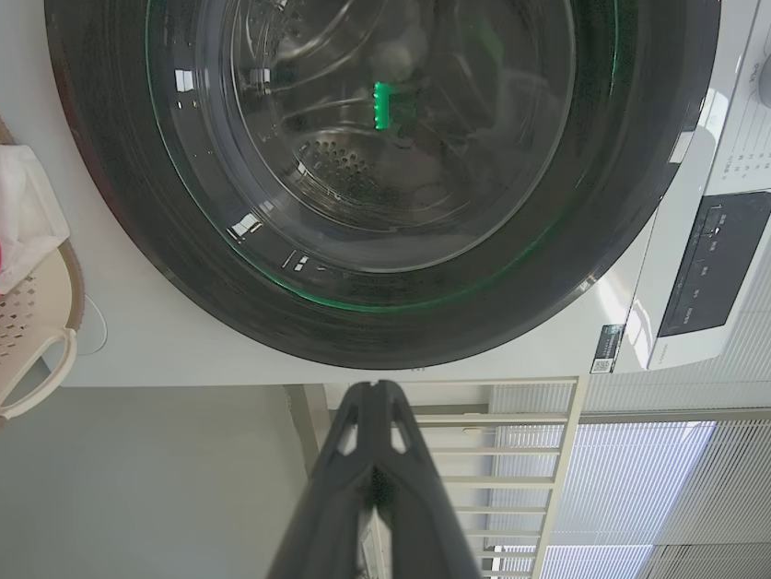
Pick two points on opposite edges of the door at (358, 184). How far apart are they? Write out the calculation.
True size ~ 44.3 cm
Opposite edges: (96, 184), (668, 184)
Size in pixels = 668 - 96 = 572 px
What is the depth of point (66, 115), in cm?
33.6
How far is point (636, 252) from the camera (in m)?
0.415
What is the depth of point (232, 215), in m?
0.388
